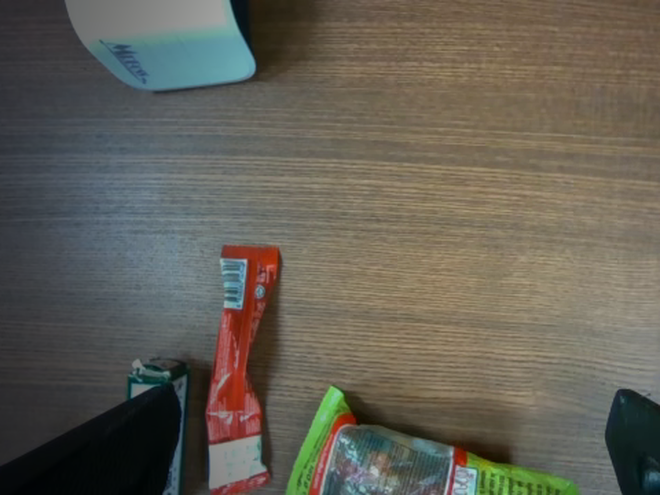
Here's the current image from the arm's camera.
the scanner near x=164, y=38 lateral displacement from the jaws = 127 millimeters left
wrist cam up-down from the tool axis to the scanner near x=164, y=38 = 74 millimeters up
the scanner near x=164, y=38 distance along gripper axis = 195 millimeters
